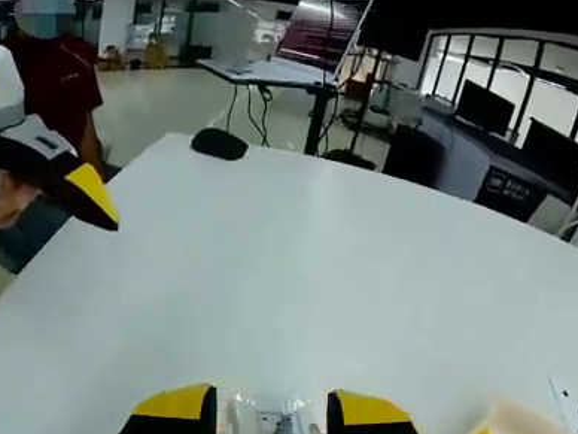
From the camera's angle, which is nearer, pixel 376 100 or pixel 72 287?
pixel 72 287

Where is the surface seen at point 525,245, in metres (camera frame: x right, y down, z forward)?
(0.493, 0.044, 0.519)

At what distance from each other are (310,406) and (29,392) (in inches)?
7.75

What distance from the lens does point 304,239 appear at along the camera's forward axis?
352 mm

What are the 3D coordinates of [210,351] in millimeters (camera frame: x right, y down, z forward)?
(-56, 96, 206)

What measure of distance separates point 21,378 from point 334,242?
0.335m

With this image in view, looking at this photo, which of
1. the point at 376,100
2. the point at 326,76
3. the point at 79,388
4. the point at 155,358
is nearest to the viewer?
the point at 79,388

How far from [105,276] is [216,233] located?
0.416ft

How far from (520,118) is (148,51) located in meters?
5.892

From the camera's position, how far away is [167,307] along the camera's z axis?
0.753 feet

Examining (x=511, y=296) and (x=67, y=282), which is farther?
(x=511, y=296)

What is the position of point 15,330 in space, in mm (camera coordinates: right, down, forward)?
(-212, 83, 163)

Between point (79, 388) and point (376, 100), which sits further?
point (376, 100)

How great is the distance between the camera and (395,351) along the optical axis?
0.240 meters

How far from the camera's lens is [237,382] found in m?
0.189

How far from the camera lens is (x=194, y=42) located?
15.278 feet

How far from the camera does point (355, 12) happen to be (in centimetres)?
61.9

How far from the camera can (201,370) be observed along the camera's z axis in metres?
0.190

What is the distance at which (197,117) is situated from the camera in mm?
3172

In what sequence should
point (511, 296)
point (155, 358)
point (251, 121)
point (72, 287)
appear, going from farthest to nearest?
point (251, 121) → point (511, 296) → point (72, 287) → point (155, 358)

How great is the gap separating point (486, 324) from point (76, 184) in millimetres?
404

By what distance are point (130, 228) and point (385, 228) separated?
1.041 feet

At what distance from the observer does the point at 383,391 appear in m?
0.204
